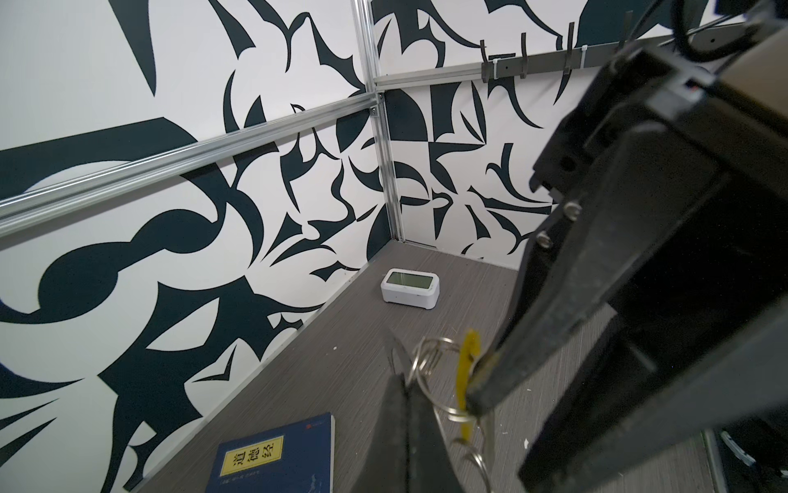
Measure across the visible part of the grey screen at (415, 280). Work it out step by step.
True span: about 11.0 cm
Edges: (388, 276), (431, 283)
Span in pixels = sqrt((431 - 388)^2 + (283 - 276)^2) = 44 px
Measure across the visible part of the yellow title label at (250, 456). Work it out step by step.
True span: about 9.5 cm
Edges: (222, 464), (283, 447)
Span in pixels = sqrt((283 - 222)^2 + (464 - 447)^2) = 63 px
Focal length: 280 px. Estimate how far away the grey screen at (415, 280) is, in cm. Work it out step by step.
Distance = focal length * true span / span in pixels = 280 * 11.0 / 44 = 70.0 cm
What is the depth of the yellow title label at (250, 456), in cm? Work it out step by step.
Distance = focal length * true span / span in pixels = 280 * 9.5 / 63 = 42.2 cm
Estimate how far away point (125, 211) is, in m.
0.40
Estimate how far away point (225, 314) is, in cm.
53.8
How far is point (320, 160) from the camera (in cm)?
67.3
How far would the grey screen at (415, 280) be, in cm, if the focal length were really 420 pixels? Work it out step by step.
Distance = focal length * true span / span in pixels = 420 * 11.0 / 44 = 105.0 cm
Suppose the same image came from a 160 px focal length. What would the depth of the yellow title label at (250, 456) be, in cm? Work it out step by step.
Distance = focal length * true span / span in pixels = 160 * 9.5 / 63 = 24.1 cm
